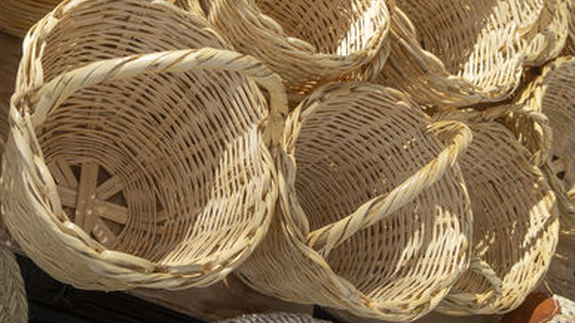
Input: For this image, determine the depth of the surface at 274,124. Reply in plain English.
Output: It's about 4.1 ft away.
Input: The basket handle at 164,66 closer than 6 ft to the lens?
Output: Yes.
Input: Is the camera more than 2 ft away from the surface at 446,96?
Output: Yes.
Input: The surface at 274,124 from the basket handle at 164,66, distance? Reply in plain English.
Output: Best guess: 0.6 ft.
